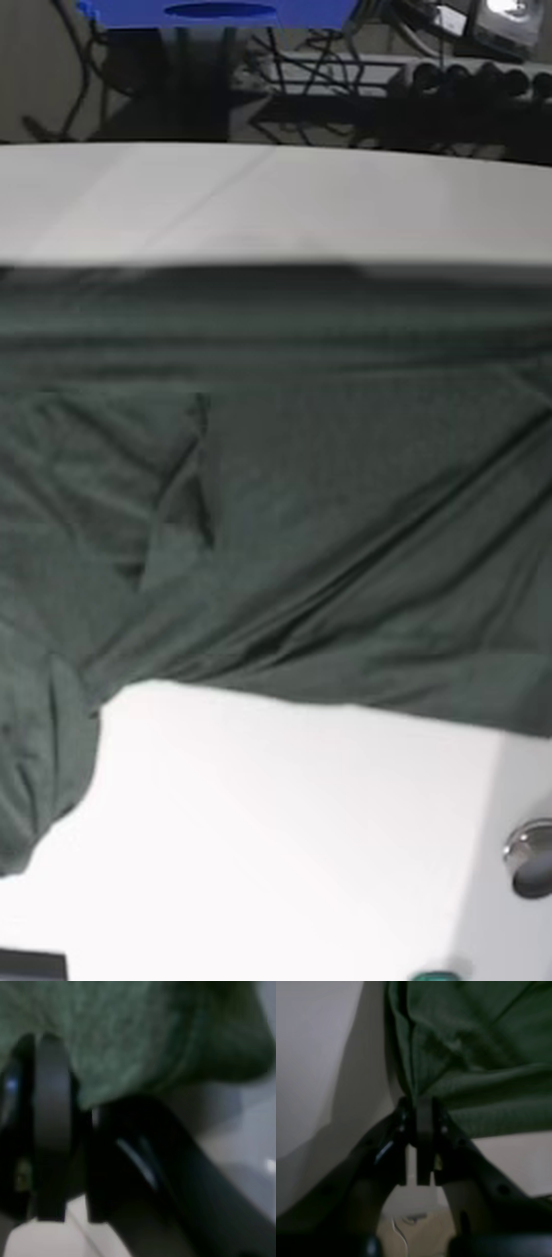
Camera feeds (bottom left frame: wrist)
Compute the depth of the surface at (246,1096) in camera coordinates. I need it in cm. 15.1 centimeters
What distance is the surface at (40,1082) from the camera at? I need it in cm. 9.1 centimeters
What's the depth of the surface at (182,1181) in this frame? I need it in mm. 74 millimeters
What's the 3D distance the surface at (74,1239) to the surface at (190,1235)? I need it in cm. 15.3 centimeters
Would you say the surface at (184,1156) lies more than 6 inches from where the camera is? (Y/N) N
